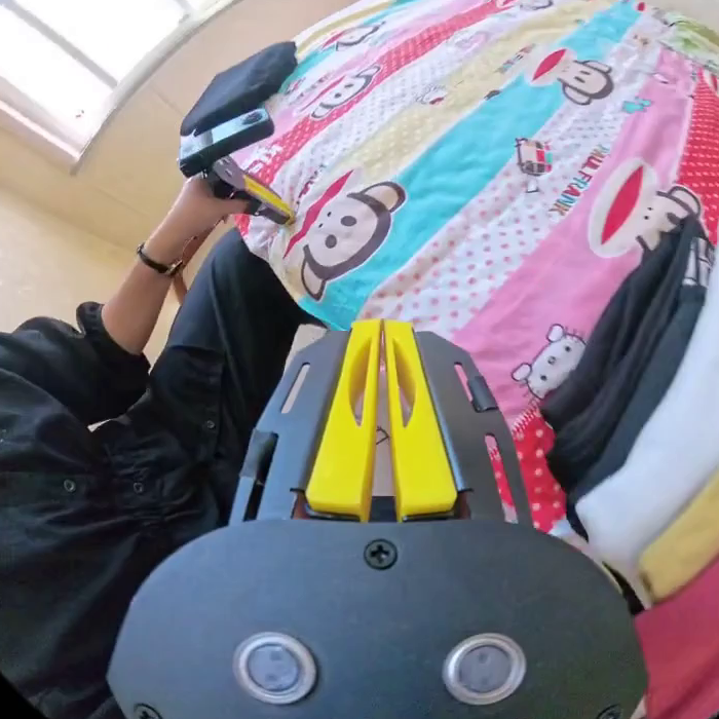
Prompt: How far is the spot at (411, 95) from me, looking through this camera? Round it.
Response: ~15 in.

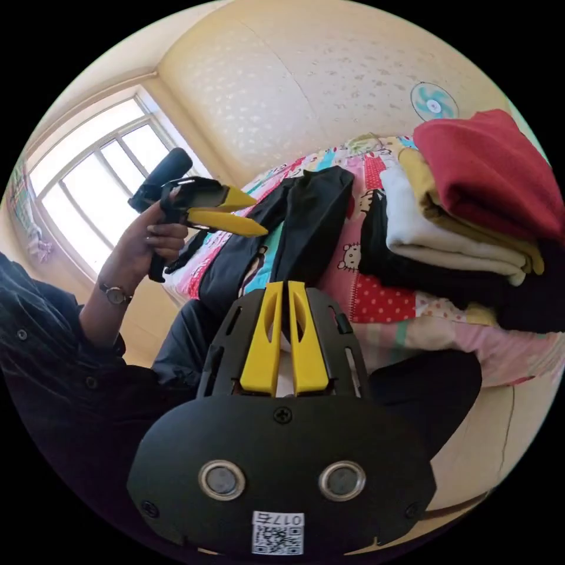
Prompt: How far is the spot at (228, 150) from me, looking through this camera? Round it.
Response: ~69 in.

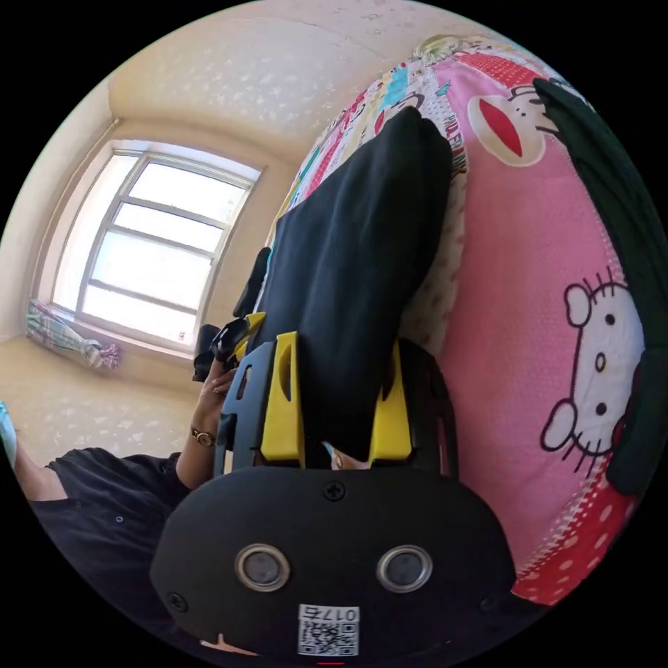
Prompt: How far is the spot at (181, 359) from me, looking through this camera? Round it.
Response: ~59 in.

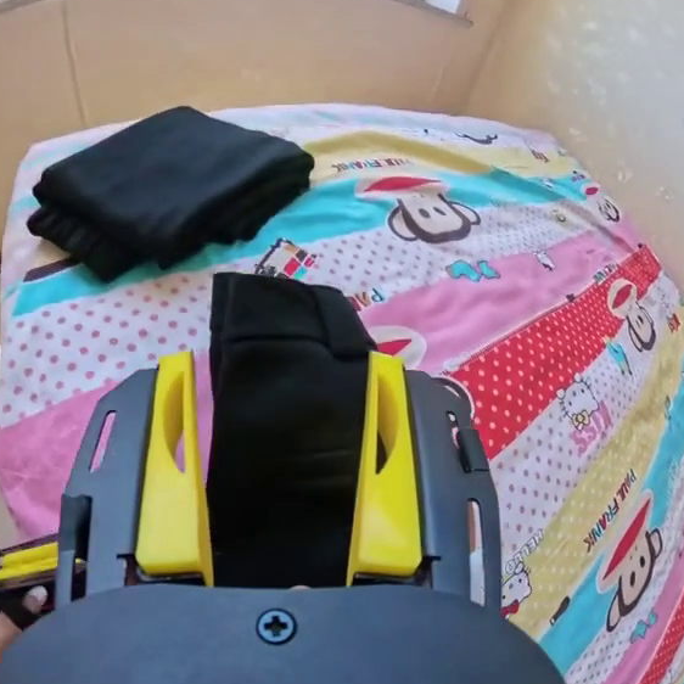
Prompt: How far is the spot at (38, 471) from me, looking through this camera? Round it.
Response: ~7 in.

